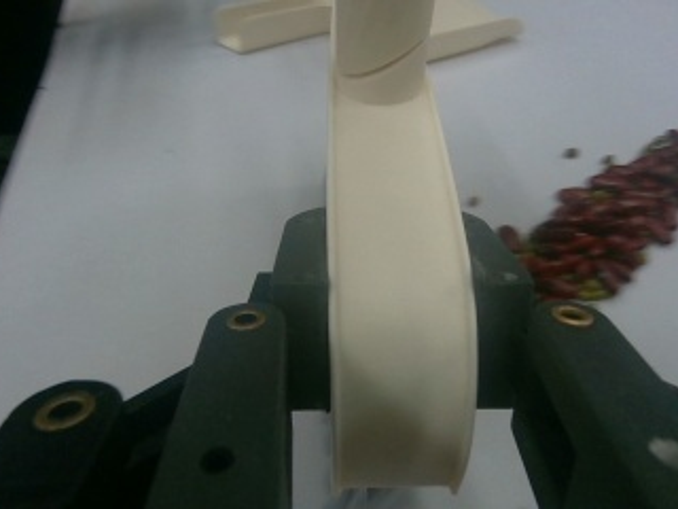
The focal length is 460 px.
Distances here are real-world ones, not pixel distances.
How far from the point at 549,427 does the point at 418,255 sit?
0.110ft

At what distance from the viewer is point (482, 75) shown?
0.272m

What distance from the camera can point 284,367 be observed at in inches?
2.52

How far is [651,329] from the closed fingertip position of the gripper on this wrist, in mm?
109

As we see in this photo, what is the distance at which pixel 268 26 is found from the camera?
1.018 feet

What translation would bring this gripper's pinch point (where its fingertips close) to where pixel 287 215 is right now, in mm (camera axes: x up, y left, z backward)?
(25, 35, -101)

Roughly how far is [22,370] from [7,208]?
0.105 m

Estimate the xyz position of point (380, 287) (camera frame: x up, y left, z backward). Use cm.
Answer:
(-0.6, -0.7, -7.8)

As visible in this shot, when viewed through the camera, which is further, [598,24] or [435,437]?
[598,24]

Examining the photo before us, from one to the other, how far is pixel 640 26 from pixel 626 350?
0.317 metres

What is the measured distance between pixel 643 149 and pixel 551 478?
207 millimetres

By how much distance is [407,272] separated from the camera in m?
0.079

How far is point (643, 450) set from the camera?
48 millimetres

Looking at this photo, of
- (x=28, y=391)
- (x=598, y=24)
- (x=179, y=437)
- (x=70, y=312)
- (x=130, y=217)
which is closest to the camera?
(x=179, y=437)

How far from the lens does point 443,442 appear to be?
7.6 centimetres

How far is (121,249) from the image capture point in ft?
0.691

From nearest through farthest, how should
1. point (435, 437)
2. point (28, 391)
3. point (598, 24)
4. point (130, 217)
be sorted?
point (435, 437)
point (28, 391)
point (130, 217)
point (598, 24)

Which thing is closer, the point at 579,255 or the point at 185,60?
the point at 579,255

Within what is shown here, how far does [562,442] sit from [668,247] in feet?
0.508

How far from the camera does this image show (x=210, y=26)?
0.354m

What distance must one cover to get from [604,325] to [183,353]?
0.143 meters

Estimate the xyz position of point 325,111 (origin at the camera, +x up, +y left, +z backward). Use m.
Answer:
(0.082, 0.008, -0.265)

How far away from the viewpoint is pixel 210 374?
6.2 cm

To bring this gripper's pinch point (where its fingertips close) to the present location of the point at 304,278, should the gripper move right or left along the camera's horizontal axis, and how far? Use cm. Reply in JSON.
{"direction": "left", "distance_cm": 1.7}

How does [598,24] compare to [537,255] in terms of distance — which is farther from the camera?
[598,24]

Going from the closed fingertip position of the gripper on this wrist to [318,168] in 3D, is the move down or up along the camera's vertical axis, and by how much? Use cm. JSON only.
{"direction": "up", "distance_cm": 5.0}

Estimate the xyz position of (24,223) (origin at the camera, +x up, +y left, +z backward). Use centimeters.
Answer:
(1.5, 15.5, -22.8)
